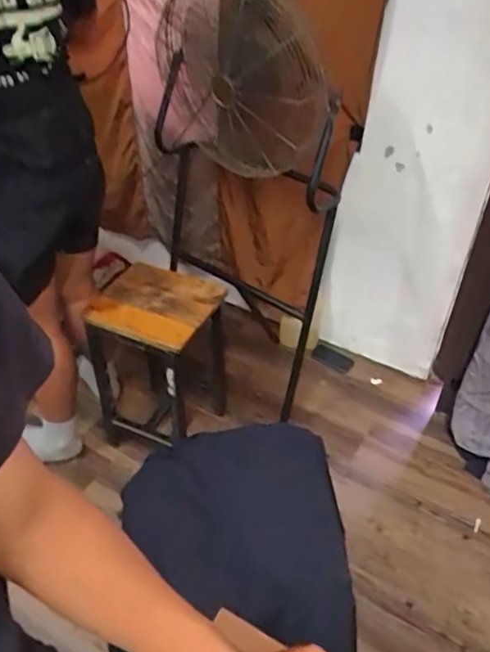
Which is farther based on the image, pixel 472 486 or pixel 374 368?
pixel 374 368

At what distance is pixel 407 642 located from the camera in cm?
141.0

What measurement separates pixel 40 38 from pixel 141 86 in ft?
2.335

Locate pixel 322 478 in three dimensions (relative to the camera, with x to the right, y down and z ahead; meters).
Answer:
(0.137, 0.269, 1.036)

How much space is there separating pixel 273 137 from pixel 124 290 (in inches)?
21.84

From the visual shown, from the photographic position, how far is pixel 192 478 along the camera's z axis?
109.0 cm

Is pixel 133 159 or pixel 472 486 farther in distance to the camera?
pixel 133 159

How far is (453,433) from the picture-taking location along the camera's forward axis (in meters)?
1.848

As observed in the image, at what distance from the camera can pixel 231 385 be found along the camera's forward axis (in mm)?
1943

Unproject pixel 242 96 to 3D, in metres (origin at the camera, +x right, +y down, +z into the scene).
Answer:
(-0.007, -0.538, 1.336)

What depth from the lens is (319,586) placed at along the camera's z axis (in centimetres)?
93.9

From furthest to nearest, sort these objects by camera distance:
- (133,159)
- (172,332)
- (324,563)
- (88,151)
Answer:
(133,159) > (172,332) > (88,151) > (324,563)

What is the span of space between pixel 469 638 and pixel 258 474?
31.21 inches

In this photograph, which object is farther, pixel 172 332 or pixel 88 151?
pixel 172 332

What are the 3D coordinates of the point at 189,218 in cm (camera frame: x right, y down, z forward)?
(-18.6, -36.1, 193.7)

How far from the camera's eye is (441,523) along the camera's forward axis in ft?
5.454

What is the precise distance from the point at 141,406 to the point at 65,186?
0.925 metres

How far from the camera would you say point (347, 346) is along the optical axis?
2.323 meters

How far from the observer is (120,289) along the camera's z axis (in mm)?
1547

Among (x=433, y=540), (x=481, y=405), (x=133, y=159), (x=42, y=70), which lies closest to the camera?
(x=42, y=70)

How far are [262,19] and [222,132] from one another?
1.050 feet

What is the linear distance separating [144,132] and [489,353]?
4.220 ft

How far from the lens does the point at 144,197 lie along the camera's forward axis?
2110 mm
